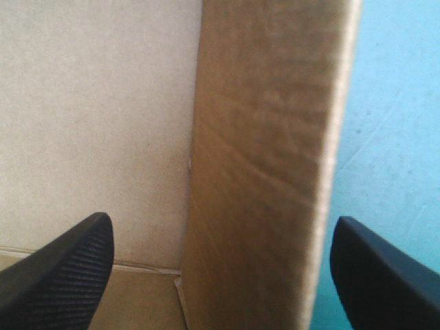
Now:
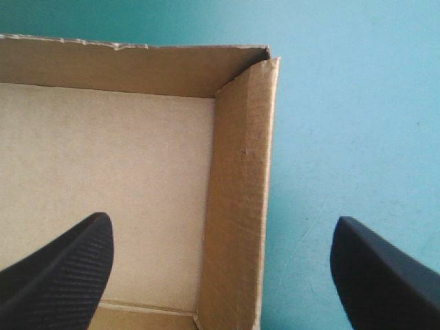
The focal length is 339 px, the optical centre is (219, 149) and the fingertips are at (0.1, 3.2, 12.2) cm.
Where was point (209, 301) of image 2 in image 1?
[195, 273]
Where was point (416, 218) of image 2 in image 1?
out of view
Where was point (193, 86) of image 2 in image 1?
out of view
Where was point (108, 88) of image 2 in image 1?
out of view
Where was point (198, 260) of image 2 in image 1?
[179, 196]
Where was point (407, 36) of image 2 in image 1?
out of view
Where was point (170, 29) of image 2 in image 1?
out of view
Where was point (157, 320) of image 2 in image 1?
[115, 281]
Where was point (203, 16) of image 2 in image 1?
out of view
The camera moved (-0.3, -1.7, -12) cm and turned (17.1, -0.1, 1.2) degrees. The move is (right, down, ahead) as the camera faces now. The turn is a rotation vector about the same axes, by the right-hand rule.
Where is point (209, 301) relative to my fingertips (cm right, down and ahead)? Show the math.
Same point in image 1: (195, 273)
Lens distortion: small
With the camera's turn undone = (195, 273) rotated by (-17.1, 0.1, -1.2) degrees = (196, 407)
Parallax in y = 407 - 301 = 106 px
Pixels from centre = 407 - 149 = 258 px
Depth = (focal length * move down - pixels from centre * move ahead) / parallax = (339 * (-1.7) - 258 * (-12)) / 106 = (-576.3 - (-3096)) / 106 = 2519.7 / 106 = 23.8 cm
Right of the camera = (x - centre x) * depth / focal length = (209 - 219) * 23.8 / 339 = -0.7 cm
Down from the camera = (y - centre y) * depth / focal length = (301 - 149) * 23.8 / 339 = 10.7 cm
Offset = (right, down, depth) - fingertips = (-0.7, 10.7, 23.8) - (0.1, 3.2, 12.2) = (-0.8, 7.5, 11.6) cm
Between the fingers? no
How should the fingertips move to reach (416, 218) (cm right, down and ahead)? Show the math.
Same point in image 1: out of view, so can't triangulate
Depth ≈ 27.2 cm
Right of the camera = (x - centre x) * depth / focal length = (416 - 219) * 27.2 / 339 = 15.8 cm
Down from the camera = (y - centre y) * depth / focal length = (218 - 149) * 27.2 / 339 = 5.5 cm
Offset = (right, down, depth) - fingertips = (15.8, 5.5, 27.2) - (0.1, 3.2, 12.2) = (15.7, 2.3, 15.0) cm
Between the fingers? no
